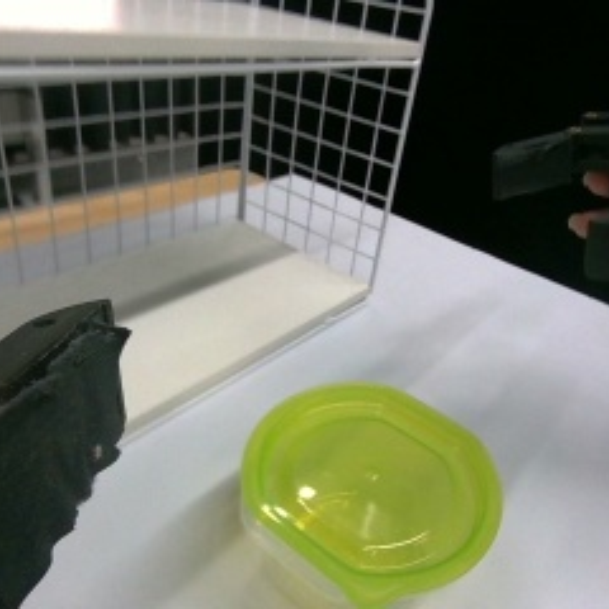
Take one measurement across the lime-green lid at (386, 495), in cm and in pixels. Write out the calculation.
Real size ~ 10.1 cm
Endpoints: (279, 406), (470, 566)
Apparent size = sqrt((470 - 279)**2 + (566 - 406)**2) = 249 px
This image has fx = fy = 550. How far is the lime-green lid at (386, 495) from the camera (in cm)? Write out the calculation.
Depth = focal length * real size / apparent size = 550 * 10.1 / 249 = 22.3 cm
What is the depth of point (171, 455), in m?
0.294
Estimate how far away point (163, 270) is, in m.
0.426
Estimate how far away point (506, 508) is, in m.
0.300
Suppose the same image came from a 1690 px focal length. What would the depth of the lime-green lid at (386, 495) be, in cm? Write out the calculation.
Depth = focal length * real size / apparent size = 1690 * 10.1 / 249 = 68.6 cm
